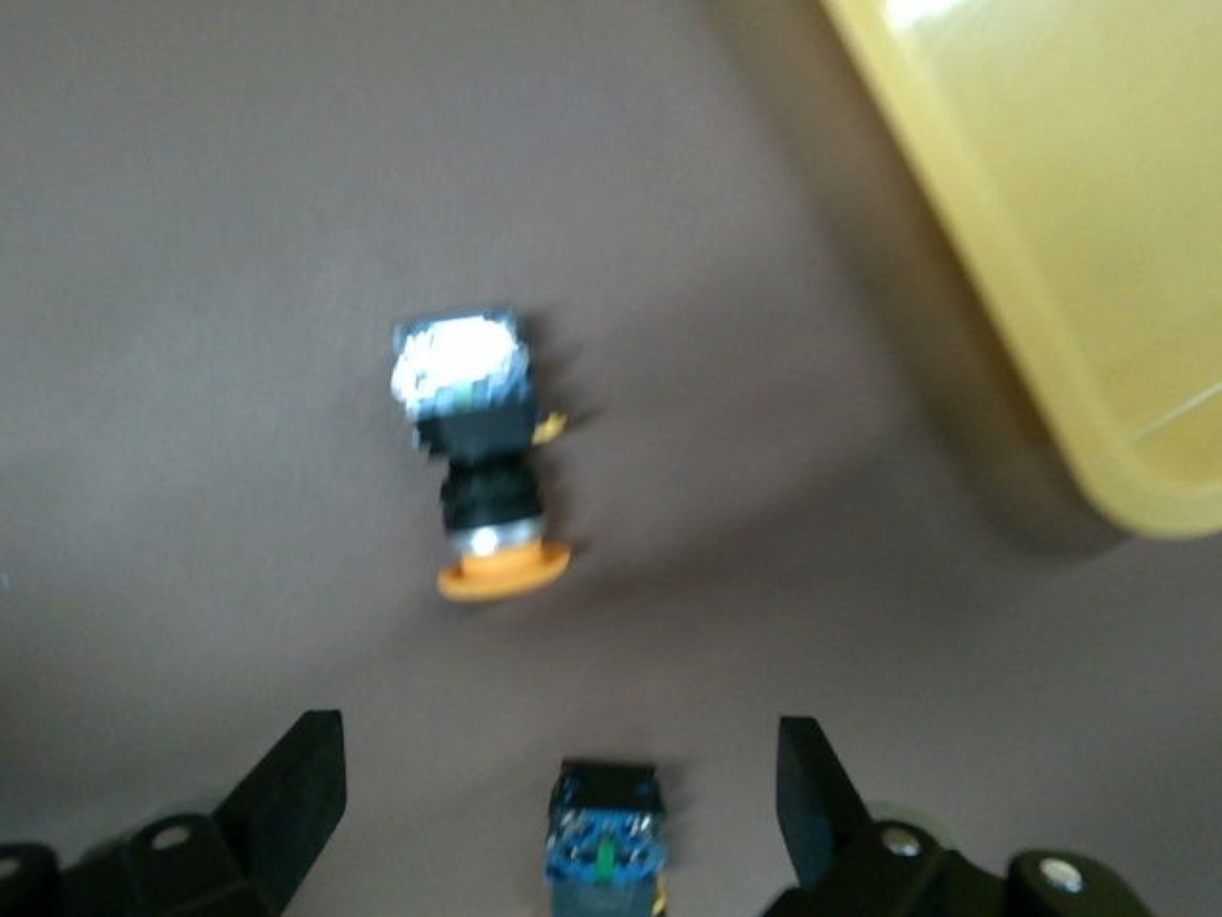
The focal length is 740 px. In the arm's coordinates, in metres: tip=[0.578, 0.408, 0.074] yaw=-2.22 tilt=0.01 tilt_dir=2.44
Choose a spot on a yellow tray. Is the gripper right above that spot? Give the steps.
Yellow tray: at (1058, 123)
Going straight down, the gripper lands at: (580, 614)
Gap right in the image ≈ 0.147 m
Gap up in the image ≈ 0.152 m
Image right, in the arm's axes = (cos(yaw), sin(yaw)) = (cos(-2.22), sin(-2.22)) = (-0.605, -0.797)
Image up, in the arm's axes = (-sin(yaw), cos(yaw)) = (0.797, -0.605)
Move = gap right × image right + gap up × image up = 0.147 × (-0.605, -0.797) + 0.152 × (0.797, -0.605) = (0.032, -0.209) m
Target = tip + move = (0.578, 0.408) + (0.032, -0.209) = (0.610, 0.199) m
Length of the move = √(0.032² + (-0.209)²) = 0.211 m
Lined up (within 0.02 m)? 0.211 ≥ 0.02, so no
